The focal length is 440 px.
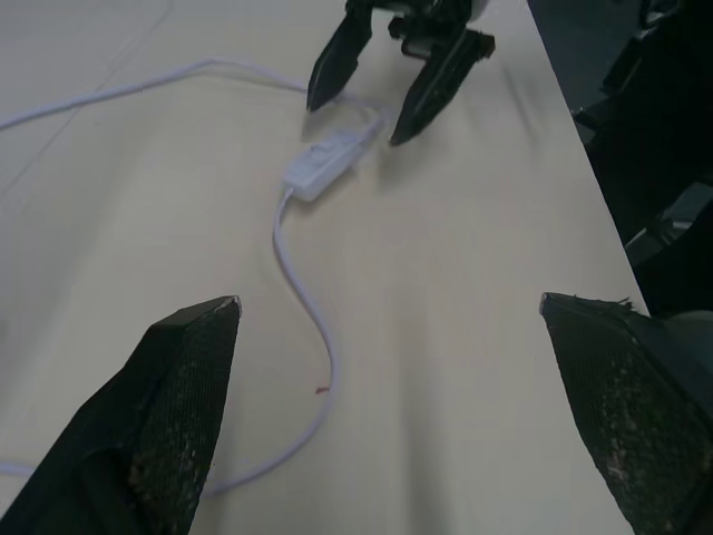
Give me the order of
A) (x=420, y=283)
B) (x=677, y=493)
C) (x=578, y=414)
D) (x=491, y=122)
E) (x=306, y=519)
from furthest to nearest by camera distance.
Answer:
(x=491, y=122)
(x=420, y=283)
(x=306, y=519)
(x=578, y=414)
(x=677, y=493)

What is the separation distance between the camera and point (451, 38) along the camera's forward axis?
24.4 centimetres

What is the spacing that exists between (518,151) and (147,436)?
0.32 m

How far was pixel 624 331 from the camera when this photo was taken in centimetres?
7.2

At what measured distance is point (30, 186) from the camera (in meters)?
0.29

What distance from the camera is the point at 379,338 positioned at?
21.9 centimetres

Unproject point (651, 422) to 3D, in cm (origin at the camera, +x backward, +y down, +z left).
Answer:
(-6.6, 2.3, -4.5)

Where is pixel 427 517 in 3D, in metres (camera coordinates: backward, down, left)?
(-0.170, 0.097, -0.028)

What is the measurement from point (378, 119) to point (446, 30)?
0.302 ft

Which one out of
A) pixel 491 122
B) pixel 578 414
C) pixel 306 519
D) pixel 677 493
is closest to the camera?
pixel 677 493

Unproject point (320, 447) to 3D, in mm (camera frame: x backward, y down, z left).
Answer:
(-185, 75, 15)

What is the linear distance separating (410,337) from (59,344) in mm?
174

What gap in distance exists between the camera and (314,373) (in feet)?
0.67

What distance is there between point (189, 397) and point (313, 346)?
0.468 ft

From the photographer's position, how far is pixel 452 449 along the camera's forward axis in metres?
0.19

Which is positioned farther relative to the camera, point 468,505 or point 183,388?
point 468,505

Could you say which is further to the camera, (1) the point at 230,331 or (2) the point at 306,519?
(2) the point at 306,519

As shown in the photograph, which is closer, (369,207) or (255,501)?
(255,501)

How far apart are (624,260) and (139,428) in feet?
0.93

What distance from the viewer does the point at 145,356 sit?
0.227 ft

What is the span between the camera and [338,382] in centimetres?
20.3

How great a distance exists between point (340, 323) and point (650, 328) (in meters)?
0.16

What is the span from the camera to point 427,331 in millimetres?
222
